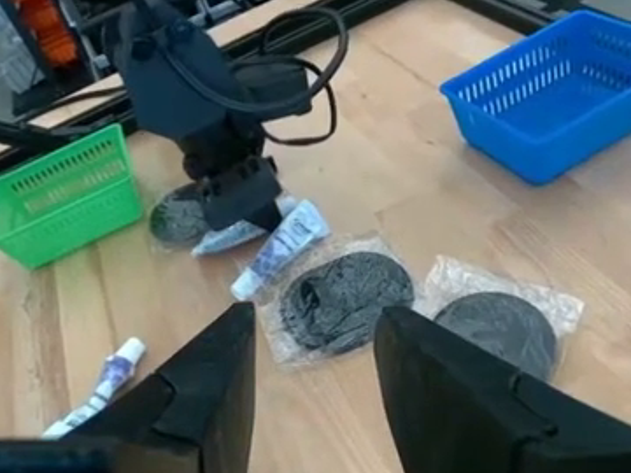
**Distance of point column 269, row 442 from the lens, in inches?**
14.2 inches

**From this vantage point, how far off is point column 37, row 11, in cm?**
238.6 centimeters

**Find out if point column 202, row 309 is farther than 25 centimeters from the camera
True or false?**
True

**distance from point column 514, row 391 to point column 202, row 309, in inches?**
15.7 inches

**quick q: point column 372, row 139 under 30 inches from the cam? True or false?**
True

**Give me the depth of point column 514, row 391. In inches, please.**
2.8 inches

